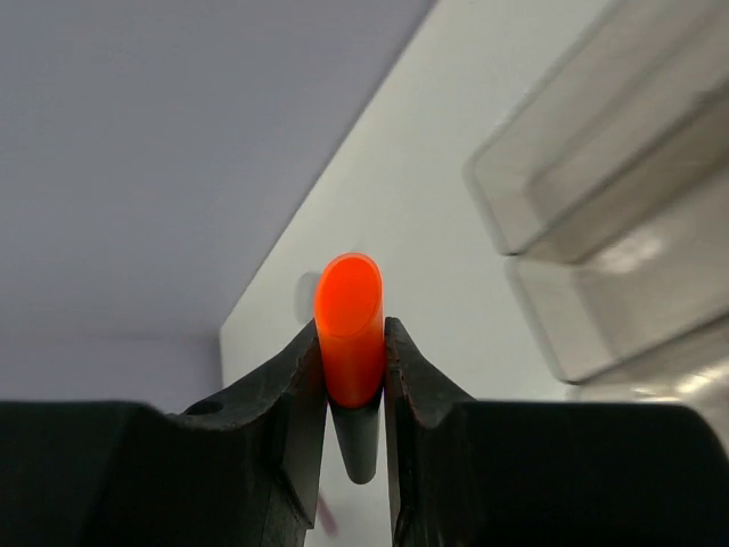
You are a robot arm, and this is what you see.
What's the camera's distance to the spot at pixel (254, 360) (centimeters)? about 77.0cm
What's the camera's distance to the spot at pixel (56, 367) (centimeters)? about 83.3cm
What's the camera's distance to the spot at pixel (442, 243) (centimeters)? about 39.7cm
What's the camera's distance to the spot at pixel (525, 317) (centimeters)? about 31.7cm
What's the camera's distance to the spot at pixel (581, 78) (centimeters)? about 29.5cm
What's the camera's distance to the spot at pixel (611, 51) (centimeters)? about 27.8cm
